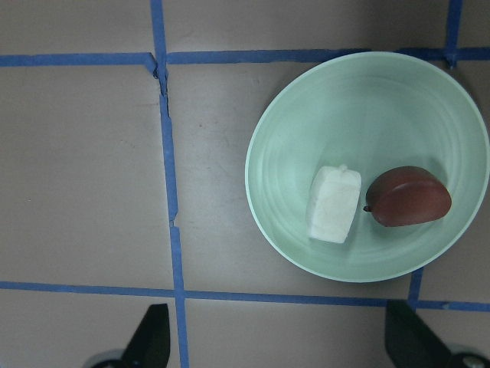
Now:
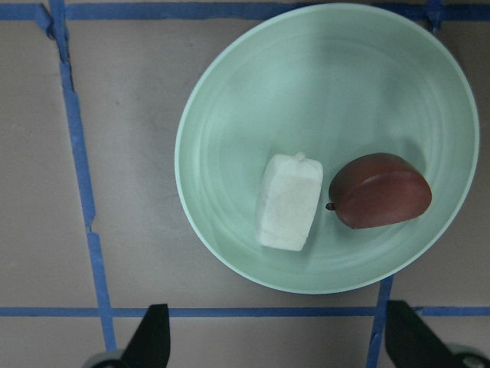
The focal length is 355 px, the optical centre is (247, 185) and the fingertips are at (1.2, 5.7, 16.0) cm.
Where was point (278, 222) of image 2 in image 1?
[325, 219]
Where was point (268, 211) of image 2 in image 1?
[317, 210]
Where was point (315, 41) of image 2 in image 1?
[354, 78]
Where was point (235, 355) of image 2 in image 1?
[284, 337]
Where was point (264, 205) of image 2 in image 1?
[314, 205]
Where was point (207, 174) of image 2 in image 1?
[267, 181]
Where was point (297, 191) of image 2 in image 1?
[341, 194]
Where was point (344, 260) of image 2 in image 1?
[379, 255]
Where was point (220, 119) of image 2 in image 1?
[279, 138]
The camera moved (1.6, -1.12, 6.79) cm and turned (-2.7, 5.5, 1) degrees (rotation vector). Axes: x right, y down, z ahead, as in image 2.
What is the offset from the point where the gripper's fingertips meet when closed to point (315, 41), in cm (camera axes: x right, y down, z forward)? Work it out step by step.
Match in image 1: (354, 78)
Lens distortion: small
With the camera's turn undone = (354, 78) rotated by (2.7, -5.5, -1) degrees = (317, 61)
Disparity in y = 61 - 41 = 20 px
Pixels from centre = 61 - 185 = -124 px
Depth = (focal length * move down - pixels from centre * move ahead) / disparity = (355 * (-1.12) - (-124) * 6.79) / 20 = (-397.6 - (-841.96)) / 20 = 444.36 / 20 = 22.2 cm
Right of the camera = (x - centre x) * depth / focal length = (315 - 247) * 22.2 / 355 = 4.3 cm
Down from the camera = (y - centre y) * depth / focal length = (41 - 185) * 22.2 / 355 = -9.0 cm
From the fingertips = (right, down, depth) - fingertips = (4.3, -9.0, 22.2) - (1.2, 5.7, 16.0) = (3.1, -14.7, 6.2) cm
Would the fingertips close on that exact spot? no
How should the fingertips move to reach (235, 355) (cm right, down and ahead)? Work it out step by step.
Match in image 1: (284, 337)
Lens distortion: small
With the camera's turn undone = (284, 337) rotated by (2.7, -5.5, -1) degrees = (252, 316)
Disparity in y = 316 - 355 = -39 px
Pixels from centre = 316 - 185 = 131 px
Depth = (focal length * move down - pixels from centre * move ahead) / disparity = (355 * (-1.12) - 131 * 6.79) / (-39) = (-397.6 - 889.49) / (-39) = -1287.09 / (-39) = 33.0 cm
Right of the camera = (x - centre x) * depth / focal length = (235 - 247) * 33.0 / 355 = -1.1 cm
Down from the camera = (y - centre y) * depth / focal length = (355 - 185) * 33.0 / 355 = 15.8 cm
From the fingertips = (right, down, depth) - fingertips = (-1.1, 15.8, 33.0) - (1.2, 5.7, 16.0) = (-2.3, 10.1, 17.0) cm
Would the fingertips close on that exact spot? no
